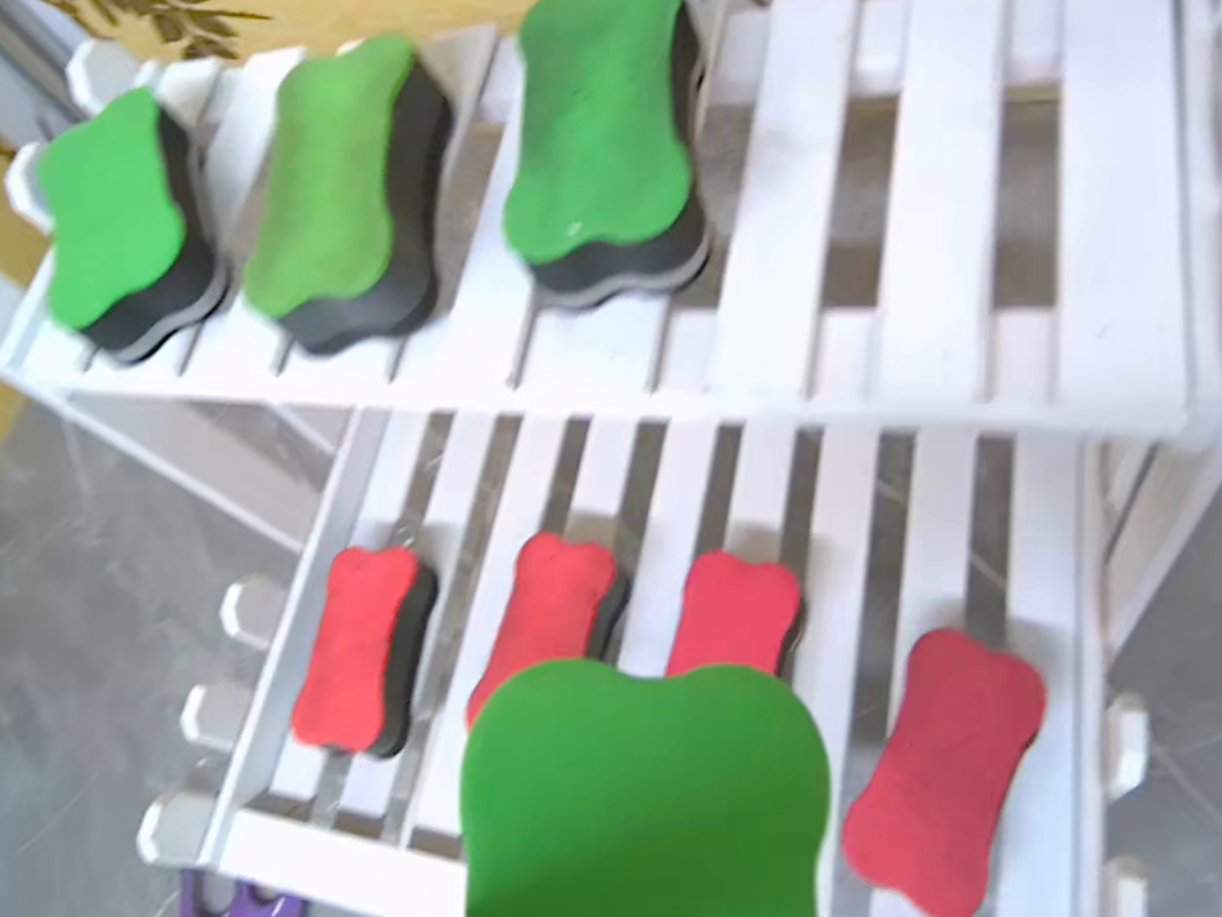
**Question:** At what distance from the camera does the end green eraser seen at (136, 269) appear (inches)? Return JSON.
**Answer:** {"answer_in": 8.5}

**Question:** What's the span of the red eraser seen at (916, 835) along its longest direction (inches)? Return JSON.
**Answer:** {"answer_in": 2.7}

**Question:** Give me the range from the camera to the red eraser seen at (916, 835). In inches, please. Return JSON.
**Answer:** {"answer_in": 9.8}

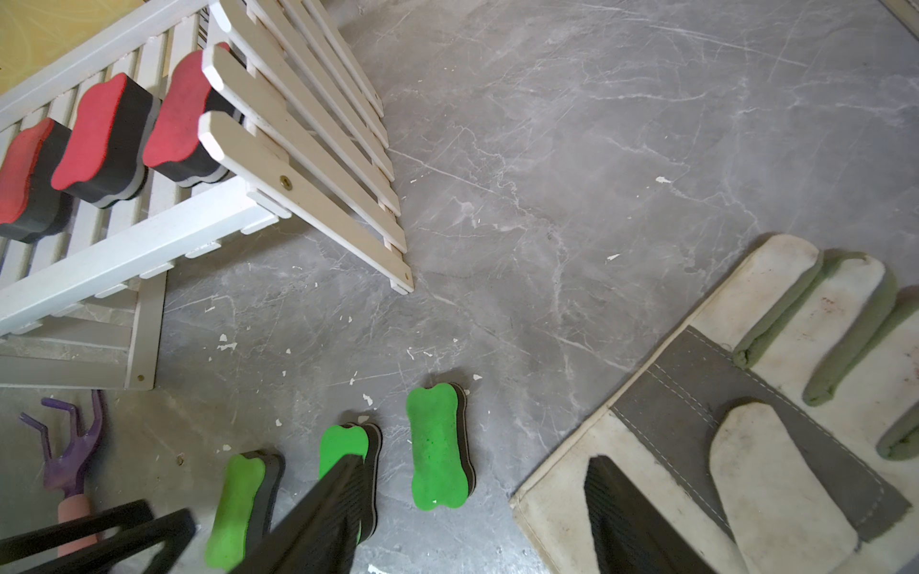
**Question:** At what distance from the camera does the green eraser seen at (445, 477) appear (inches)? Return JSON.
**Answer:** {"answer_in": 8.2}

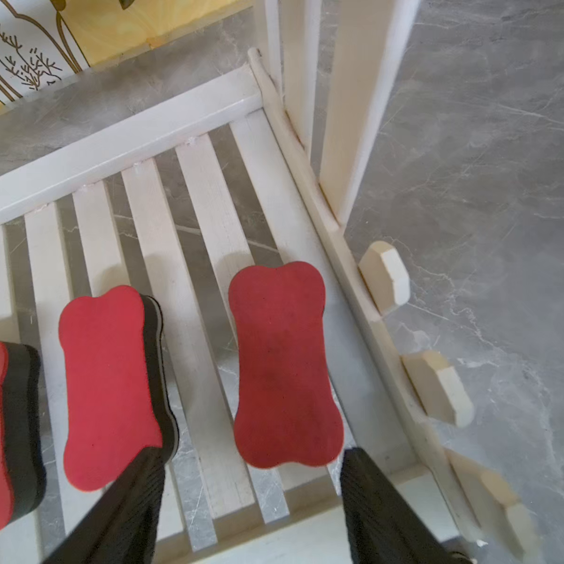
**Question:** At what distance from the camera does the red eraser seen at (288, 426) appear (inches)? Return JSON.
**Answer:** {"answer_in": 4.5}

